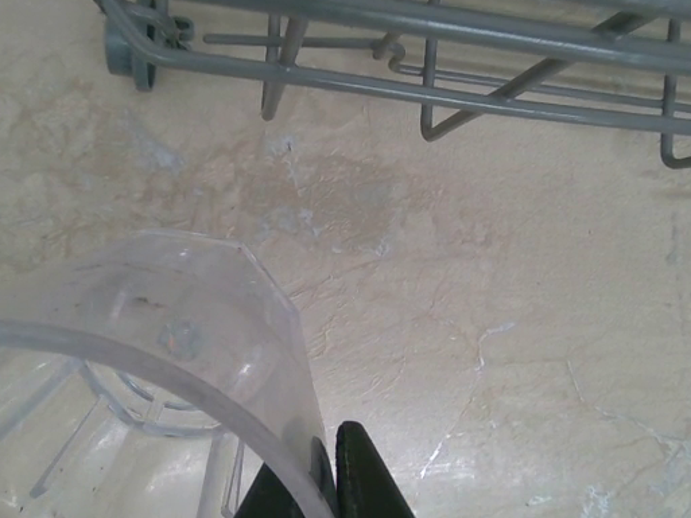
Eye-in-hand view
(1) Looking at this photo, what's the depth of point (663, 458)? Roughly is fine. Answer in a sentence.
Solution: The range from the camera to point (663, 458) is 27 centimeters.
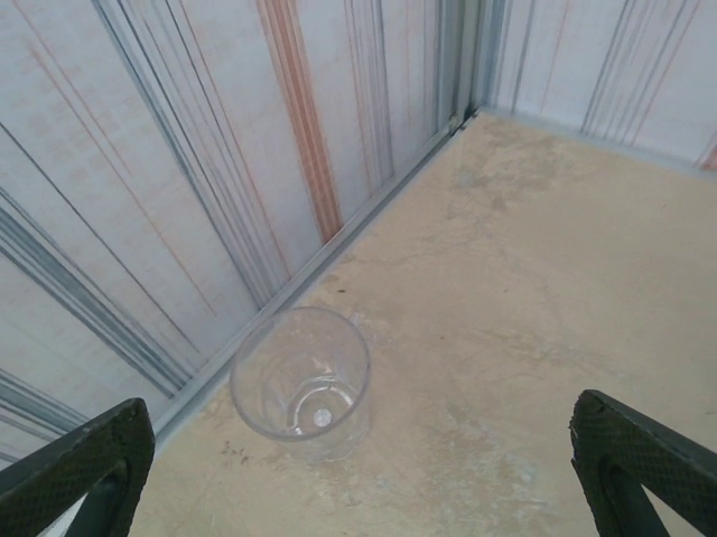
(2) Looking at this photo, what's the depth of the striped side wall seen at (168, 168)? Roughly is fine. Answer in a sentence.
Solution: The range from the camera to the striped side wall seen at (168, 168) is 30 centimeters.
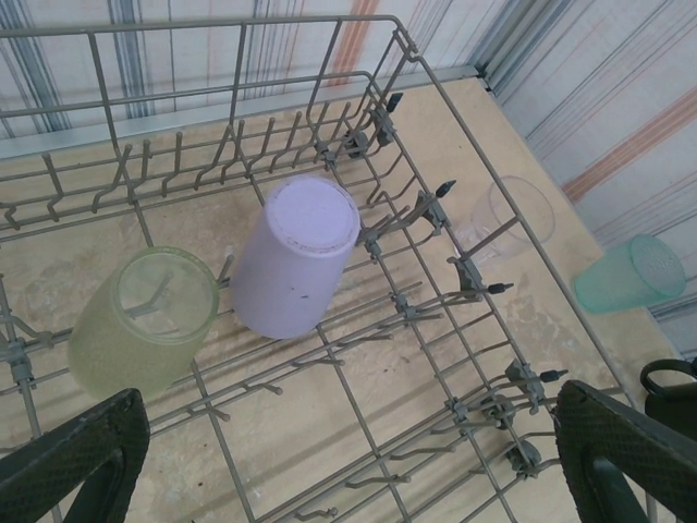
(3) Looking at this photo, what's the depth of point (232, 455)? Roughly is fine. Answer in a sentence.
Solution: The range from the camera to point (232, 455) is 35 centimeters.
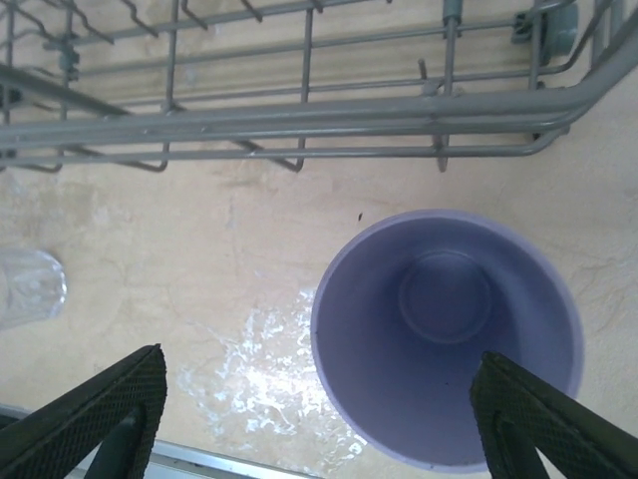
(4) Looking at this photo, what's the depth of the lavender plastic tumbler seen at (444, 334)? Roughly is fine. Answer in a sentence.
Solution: The range from the camera to the lavender plastic tumbler seen at (444, 334) is 25 centimeters.
